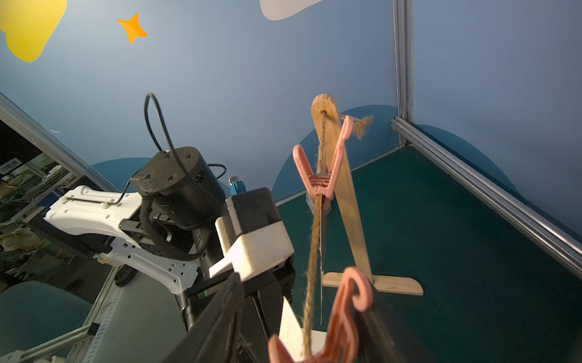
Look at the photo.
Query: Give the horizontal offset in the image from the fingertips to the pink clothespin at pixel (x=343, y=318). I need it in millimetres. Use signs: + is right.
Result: +19
